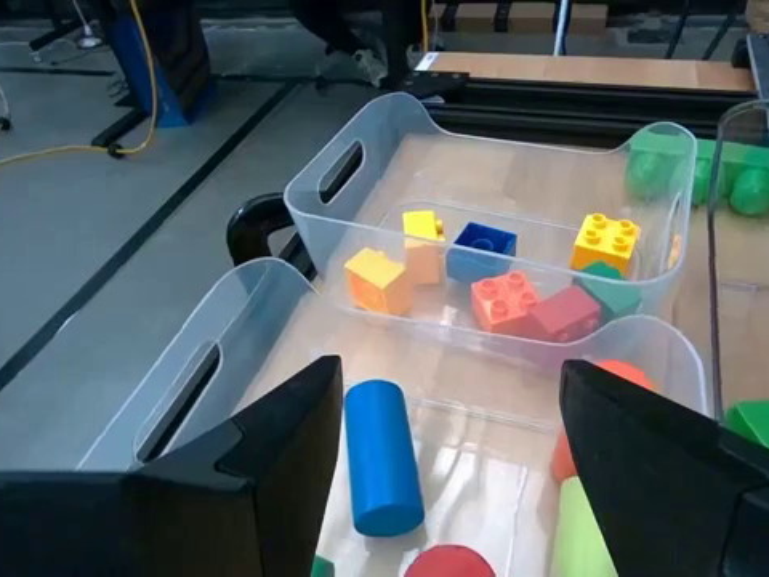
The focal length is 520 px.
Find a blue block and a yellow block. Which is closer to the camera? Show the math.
Blue block: pixel (378, 439), depth ≈ 22.5 cm
Yellow block: pixel (606, 239), depth ≈ 31.0 cm
Compare the depths: 22.5 < 31.0
Answer: blue block
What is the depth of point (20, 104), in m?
2.803
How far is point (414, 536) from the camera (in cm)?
22.7
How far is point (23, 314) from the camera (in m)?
1.604
